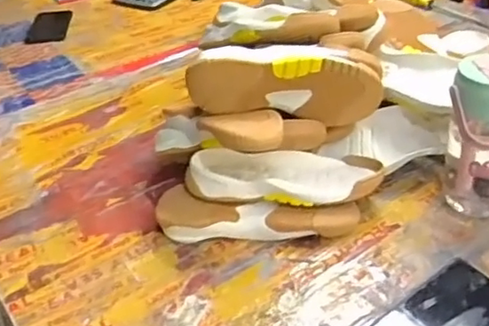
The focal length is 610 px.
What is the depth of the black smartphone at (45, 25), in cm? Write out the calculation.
Edges: (24, 41), (72, 12)
True size across the view ≈ 12.1 cm
Size in pixels = √((72 − 24)² + (41 − 12)²) = 56 px
Depth = focal length × true size ÷ size in pixels = 610 × 12.1 ÷ 56 = 131.8 cm
